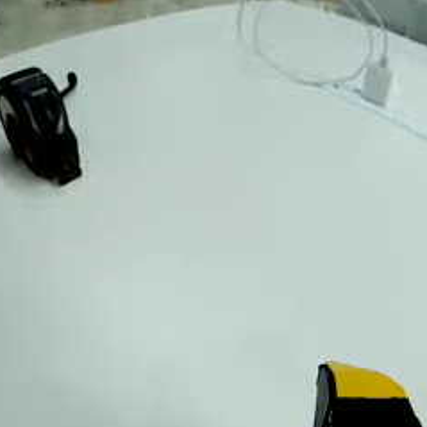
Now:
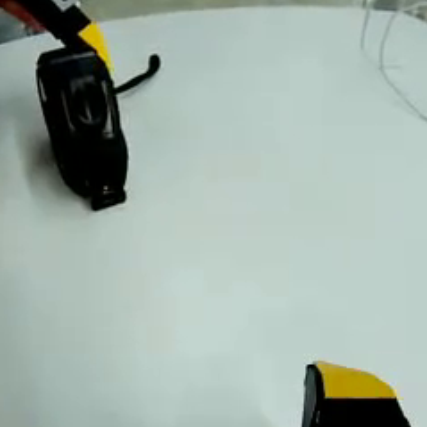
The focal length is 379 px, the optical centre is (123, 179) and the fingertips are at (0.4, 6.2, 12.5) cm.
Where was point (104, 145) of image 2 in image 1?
[59, 138]
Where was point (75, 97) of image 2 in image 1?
[36, 104]
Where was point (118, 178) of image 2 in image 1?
[74, 159]
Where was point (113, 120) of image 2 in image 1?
[63, 119]
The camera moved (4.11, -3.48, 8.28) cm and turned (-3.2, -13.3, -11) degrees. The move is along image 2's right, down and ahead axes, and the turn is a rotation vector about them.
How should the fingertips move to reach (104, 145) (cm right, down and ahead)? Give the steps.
Same point in image 1: (59, 138)
Lens distortion: small
Without the rotation = (59, 138) rotated by (3.2, 13.3, 11) degrees = (158, 114)
Disparity in x = 158 − 104 = 54 px
Pixels from centre = 158 − 123 = 35 px
Depth = (focal length × move right − pixels from centre × move ahead) / disparity = (379 × 4.11 − 35 × 8.28) / 54 = (1557.69 − 289.8) / 54 = 1267.89 / 54 = 23.5 cm
Right of the camera = (x − centre x) × depth / focal length = (104 − 123) × 23.5 / 379 = -1.2 cm
Down from the camera = (y − centre y) × depth / focal length = (145 − 179) × 23.5 / 379 = -2.1 cm
From the fingertips = (right, down, depth) − fingertips = (-1.2, -2.1, 23.5) − (0.4, 6.2, 12.5) = (-1.6, -8.3, 11.0) cm
If I closed now, would that point be between the fingertips? no
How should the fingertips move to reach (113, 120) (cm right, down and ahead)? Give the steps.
Same point in image 1: (63, 119)
Lens distortion: small
Without the rotation = (63, 119) rotated by (3.2, 13.3, 11) degrees = (165, 96)
Disparity in x = 165 − 113 = 52 px
Pixels from centre = 165 − 123 = 42 px
Depth = (focal length × move right − pixels from centre × move ahead) / disparity = (379 × 4.11 − 42 × 8.28) / 52 = (1557.69 − 347.76) / 52 = 1209.93 / 52 = 23.3 cm
Right of the camera = (x − centre x) × depth / focal length = (113 − 123) × 23.3 / 379 = -0.6 cm
Down from the camera = (y − centre y) × depth / focal length = (120 − 179) × 23.3 / 379 = -3.6 cm
From the fingertips = (right, down, depth) − fingertips = (-0.6, -3.6, 23.3) − (0.4, 6.2, 12.5) = (-1.0, -9.8, 10.8) cm
If I closed now, would that point be between the fingertips? no
